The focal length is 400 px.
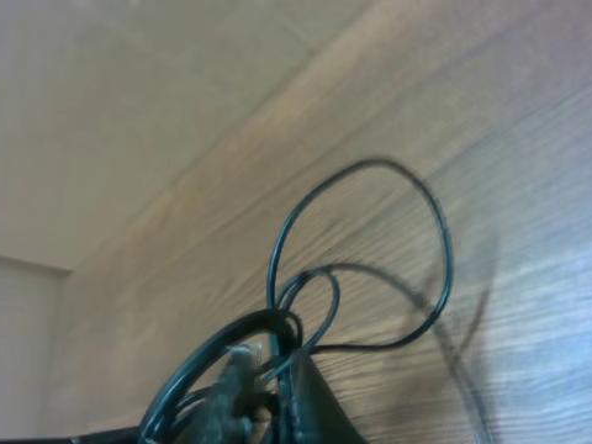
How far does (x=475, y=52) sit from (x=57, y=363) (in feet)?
3.320

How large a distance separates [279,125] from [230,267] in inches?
8.21

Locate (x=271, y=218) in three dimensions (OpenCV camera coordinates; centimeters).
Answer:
(-3.1, -0.4, 51.4)

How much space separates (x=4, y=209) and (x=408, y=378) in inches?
30.50

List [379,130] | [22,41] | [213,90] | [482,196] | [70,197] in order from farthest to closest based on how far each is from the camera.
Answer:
[70,197] → [213,90] → [22,41] → [379,130] → [482,196]

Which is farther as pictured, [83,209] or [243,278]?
[83,209]

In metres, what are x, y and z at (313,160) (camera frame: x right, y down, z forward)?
(0.022, -0.075, 0.490)

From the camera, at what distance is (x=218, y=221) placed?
0.596 meters

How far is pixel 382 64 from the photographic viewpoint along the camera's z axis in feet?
1.498

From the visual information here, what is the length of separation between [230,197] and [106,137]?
22.8cm

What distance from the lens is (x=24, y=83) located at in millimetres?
520

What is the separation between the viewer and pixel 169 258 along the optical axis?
0.671m

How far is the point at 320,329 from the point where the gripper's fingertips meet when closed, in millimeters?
330

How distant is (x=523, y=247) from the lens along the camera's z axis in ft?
1.008

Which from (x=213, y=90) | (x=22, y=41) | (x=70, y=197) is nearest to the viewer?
(x=22, y=41)

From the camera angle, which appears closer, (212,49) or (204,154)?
(212,49)

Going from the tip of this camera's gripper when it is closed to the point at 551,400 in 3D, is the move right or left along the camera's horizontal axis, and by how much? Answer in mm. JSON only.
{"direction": "right", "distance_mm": 173}

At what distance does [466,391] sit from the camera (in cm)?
30.6

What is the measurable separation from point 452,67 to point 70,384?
89.9cm

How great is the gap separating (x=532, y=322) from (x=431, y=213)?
11.9 cm

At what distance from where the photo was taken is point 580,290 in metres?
0.276

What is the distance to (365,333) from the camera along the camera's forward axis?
14.88 inches

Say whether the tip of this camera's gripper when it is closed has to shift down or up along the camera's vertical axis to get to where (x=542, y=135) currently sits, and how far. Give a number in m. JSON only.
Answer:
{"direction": "up", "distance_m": 0.103}

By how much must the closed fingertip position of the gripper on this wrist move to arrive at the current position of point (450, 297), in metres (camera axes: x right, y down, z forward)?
(0.131, 0.028, 0.239)

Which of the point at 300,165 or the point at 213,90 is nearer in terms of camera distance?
the point at 300,165

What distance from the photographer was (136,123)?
0.609m

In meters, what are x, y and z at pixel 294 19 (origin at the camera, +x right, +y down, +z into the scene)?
(-0.002, -0.258, 0.507)
